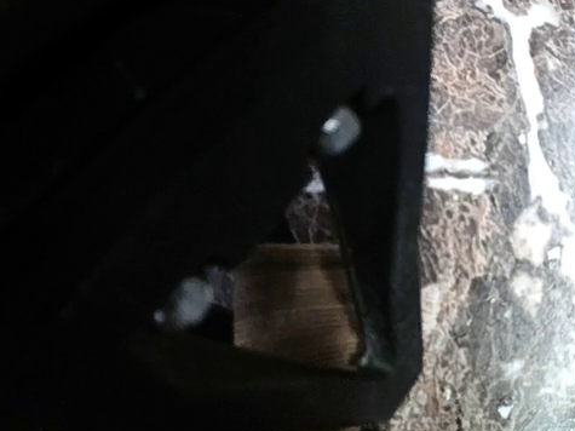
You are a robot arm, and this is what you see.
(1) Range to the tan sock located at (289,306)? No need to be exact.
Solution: 3 in.
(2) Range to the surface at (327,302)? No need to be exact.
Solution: 3 in.
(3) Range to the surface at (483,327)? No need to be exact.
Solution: 4 in.
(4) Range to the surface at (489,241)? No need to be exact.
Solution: 4 in.
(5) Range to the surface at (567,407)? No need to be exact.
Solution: 3 in.
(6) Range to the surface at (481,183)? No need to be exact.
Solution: 4 in.
